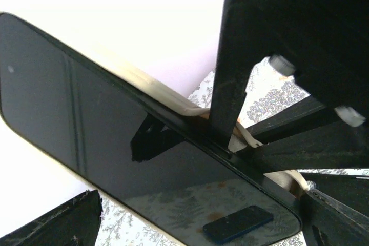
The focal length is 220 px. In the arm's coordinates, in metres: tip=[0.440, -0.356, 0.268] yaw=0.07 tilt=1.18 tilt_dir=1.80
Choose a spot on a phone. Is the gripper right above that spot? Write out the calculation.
Phone: at (105, 138)
Where the gripper would land: (200, 203)
Error right in the image ≈ -0.031 m
Error up in the image ≈ 0.021 m
Image right, in the arm's axes = (cos(yaw), sin(yaw)) = (cos(0.07), sin(0.07)) = (0.998, 0.070)
Image up, in the arm's axes = (-sin(yaw), cos(yaw)) = (-0.070, 0.998)
Move = error right · image right + error up · image up = -0.031 · (0.998, 0.070) + 0.021 · (-0.070, 0.998) = (-0.032, 0.019) m
Goal = tip + move = (0.440, -0.356) + (-0.032, 0.019) = (0.408, -0.337) m
Length of the move = √((-0.032)² + 0.019²) = 0.037 m
Lined up (within 0.02 m)? 0.037 ≥ 0.02, so no
